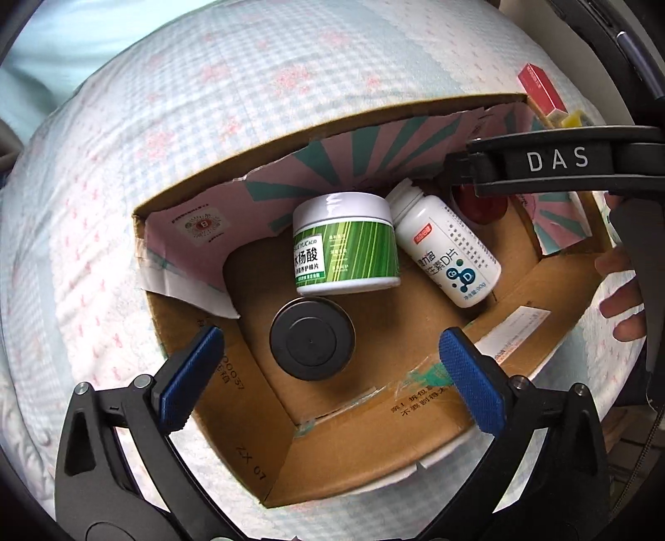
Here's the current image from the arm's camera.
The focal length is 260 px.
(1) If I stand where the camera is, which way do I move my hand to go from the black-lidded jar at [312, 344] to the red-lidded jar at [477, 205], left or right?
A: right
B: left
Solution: A
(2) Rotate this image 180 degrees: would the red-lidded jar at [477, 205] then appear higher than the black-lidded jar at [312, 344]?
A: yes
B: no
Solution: B
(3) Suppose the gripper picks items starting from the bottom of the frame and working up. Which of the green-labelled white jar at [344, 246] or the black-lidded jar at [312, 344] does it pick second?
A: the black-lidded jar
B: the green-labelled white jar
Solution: B
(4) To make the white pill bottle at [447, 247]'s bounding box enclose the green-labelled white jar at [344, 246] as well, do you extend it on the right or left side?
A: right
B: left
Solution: B
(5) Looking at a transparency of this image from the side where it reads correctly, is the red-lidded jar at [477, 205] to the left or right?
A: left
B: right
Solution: B
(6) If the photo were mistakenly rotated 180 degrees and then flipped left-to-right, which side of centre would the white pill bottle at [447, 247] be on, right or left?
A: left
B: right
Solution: B
